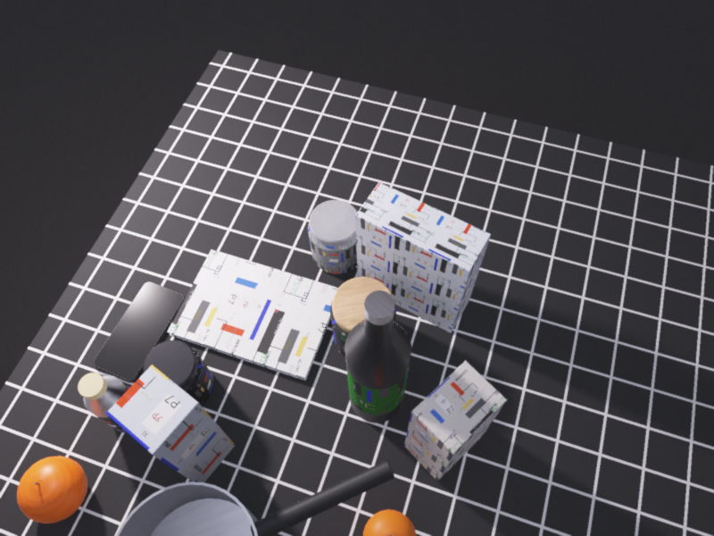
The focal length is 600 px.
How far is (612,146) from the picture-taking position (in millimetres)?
1057

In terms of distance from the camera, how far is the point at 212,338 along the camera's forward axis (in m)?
0.881

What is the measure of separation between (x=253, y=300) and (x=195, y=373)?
0.167 m

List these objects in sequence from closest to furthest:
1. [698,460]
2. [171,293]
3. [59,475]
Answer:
1. [59,475]
2. [698,460]
3. [171,293]

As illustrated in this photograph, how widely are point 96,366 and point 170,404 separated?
11.33 inches

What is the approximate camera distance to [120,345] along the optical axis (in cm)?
88.3

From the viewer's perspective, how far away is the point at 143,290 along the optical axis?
36.47 inches

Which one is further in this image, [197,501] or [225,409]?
[225,409]

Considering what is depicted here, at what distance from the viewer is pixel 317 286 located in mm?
919

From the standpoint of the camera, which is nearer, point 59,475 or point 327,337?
point 59,475

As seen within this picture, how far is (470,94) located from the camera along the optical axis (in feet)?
7.537

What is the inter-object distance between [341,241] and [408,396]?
0.238m

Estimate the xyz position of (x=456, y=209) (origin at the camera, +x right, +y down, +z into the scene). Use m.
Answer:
(0.165, -0.097, 0.998)

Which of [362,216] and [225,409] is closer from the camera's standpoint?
[362,216]

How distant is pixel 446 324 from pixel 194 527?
43.3 cm

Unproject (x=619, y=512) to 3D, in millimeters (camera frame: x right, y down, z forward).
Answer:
(336, 312, 769)

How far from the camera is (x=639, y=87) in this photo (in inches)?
90.42

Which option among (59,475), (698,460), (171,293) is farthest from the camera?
(171,293)

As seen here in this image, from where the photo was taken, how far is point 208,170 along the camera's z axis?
1048 millimetres

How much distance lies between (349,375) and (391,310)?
16.9 centimetres

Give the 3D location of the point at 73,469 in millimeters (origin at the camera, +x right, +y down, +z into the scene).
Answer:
(-356, 253, 755)

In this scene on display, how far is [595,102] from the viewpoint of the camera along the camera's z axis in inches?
89.20

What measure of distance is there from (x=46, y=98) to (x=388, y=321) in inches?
88.31
